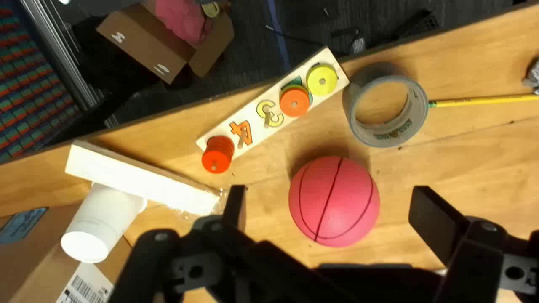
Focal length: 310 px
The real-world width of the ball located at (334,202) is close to 0.113 m.
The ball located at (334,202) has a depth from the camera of 0.363 m.
